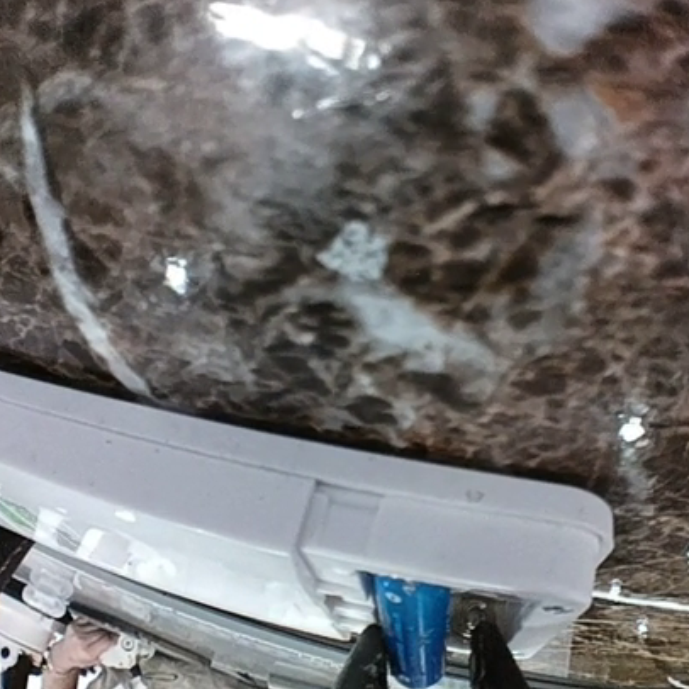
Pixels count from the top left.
The gap between the jaw tips and the blue battery is about 2.8 centimetres.
